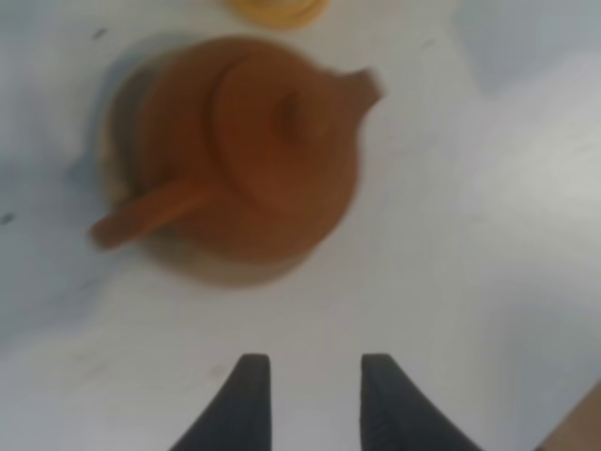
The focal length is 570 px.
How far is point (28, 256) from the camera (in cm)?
21.7
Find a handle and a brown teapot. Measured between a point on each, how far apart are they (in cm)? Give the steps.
Handle: at (148, 213), depth: about 18.5 cm
Brown teapot: at (247, 155), depth: about 18.9 cm
Offset in the image plane: about 3.7 cm
Depth offset = 18.9 - 18.5 = 0.4 cm
Distance = sqrt(offset in the image plane^2 + depth offset^2) = sqrt(3.7^2 + 0.4^2) = 3.7 cm
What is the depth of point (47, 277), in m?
0.219
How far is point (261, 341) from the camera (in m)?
0.262
